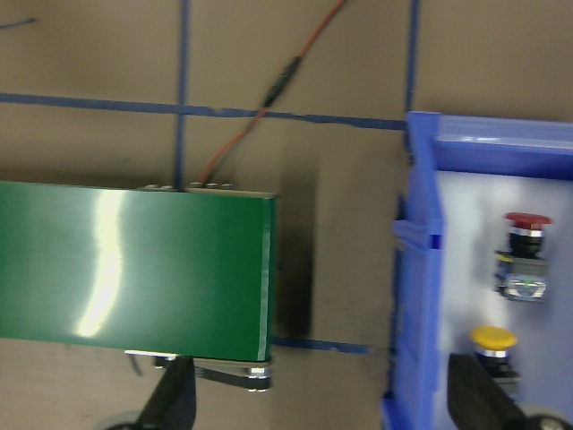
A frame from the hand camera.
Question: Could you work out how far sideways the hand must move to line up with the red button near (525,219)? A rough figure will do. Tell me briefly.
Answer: For the red button near (525,219): 21 cm to the right.

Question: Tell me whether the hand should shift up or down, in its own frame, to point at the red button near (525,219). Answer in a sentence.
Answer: In the end effector's frame, the vertical direction toward the red button near (525,219) is up.

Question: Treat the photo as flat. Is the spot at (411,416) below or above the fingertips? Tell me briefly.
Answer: The spot at (411,416) appears below the fingertips in the photo.

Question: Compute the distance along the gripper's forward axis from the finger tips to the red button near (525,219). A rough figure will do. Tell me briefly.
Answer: 23 cm.

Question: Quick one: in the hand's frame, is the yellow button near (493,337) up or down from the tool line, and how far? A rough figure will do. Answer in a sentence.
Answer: In the gripper's frame, the vertical correction needed to align with the yellow button near (493,337) is 8 cm down.

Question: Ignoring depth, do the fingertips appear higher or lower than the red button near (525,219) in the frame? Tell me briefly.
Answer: In the frame, the fingertips appear lower than the red button near (525,219).

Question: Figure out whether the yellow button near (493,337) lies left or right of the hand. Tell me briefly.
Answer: Going by the photo, right.

